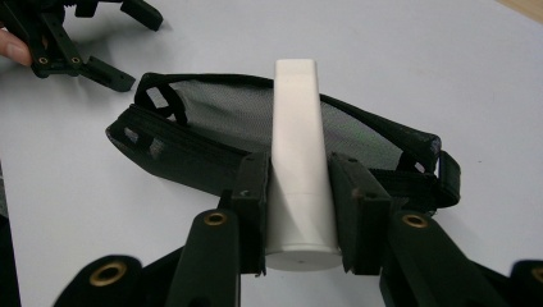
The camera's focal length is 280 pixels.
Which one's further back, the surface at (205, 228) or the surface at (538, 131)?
the surface at (538, 131)
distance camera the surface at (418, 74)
26.4 cm
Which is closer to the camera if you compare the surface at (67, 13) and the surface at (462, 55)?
the surface at (462, 55)
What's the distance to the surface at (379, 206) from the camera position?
7.0 cm
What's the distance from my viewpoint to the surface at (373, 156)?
17.4 cm
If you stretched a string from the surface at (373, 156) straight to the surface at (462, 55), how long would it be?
18.7 cm
